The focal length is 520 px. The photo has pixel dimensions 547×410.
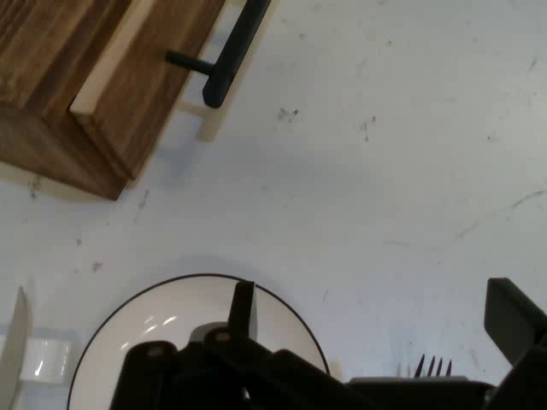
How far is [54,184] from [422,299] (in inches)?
12.72

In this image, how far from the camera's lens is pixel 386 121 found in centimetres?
46.3

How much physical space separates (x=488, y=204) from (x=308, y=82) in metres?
0.191

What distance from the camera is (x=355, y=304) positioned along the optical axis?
0.403 meters

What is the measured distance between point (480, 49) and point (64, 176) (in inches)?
15.37

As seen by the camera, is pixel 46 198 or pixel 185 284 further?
pixel 46 198

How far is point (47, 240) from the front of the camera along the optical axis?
1.421ft

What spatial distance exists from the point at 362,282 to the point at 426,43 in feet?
0.792

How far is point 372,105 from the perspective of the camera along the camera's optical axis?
47.0 cm

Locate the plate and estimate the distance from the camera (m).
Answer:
(170, 329), 0.397 m

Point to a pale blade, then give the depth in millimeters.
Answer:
(14, 341), 388 millimeters

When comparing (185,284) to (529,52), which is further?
(529,52)

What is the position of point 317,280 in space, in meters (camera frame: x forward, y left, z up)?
(0.411, -0.035, -0.061)

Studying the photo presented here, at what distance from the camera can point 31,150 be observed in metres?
0.392

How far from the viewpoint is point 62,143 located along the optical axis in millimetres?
353

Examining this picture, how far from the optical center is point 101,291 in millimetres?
415

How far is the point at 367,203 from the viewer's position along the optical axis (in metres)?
0.434

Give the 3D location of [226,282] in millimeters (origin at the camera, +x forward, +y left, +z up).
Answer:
(400, 37, -61)
